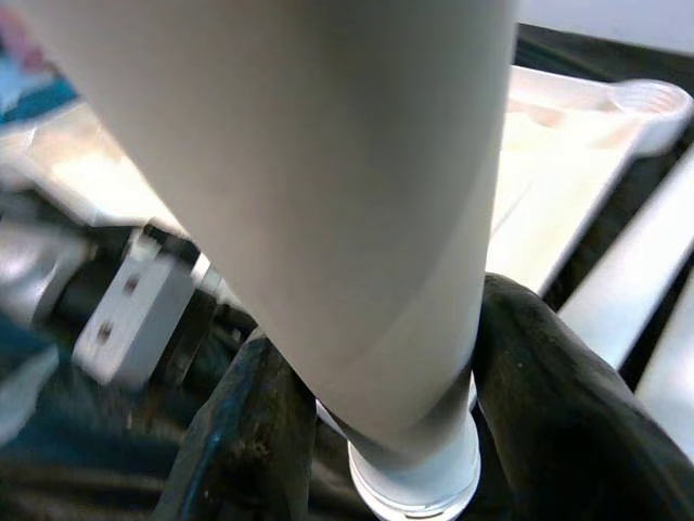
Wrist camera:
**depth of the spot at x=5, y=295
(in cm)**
It's about 18.6 centimeters away.

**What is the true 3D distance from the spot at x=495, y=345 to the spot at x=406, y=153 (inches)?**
About 1.3 inches, straight-line.

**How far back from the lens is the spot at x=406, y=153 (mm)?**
Around 54 millimeters.

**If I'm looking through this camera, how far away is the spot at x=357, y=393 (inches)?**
Looks like 2.6 inches.

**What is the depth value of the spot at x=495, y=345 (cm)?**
It's 6.8 centimeters away.

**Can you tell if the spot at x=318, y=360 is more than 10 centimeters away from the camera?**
Nope

